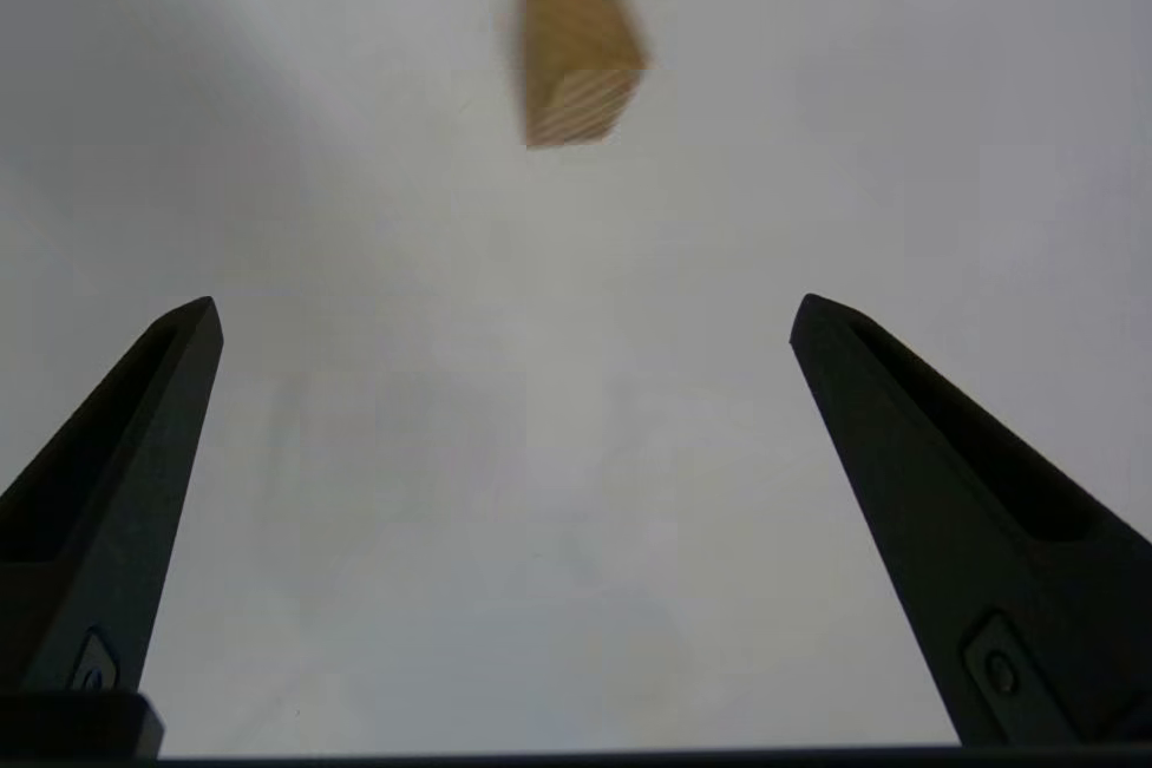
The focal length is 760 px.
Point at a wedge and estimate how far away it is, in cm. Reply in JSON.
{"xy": [578, 51], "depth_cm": 19.7}
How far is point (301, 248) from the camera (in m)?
0.215
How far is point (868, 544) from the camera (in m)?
0.358
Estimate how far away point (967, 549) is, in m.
0.082
